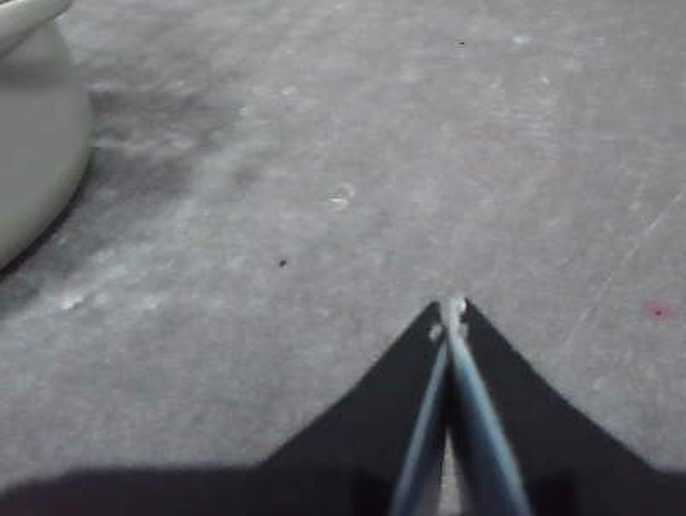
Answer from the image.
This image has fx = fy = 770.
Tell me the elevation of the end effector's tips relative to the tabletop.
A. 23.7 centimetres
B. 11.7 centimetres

B

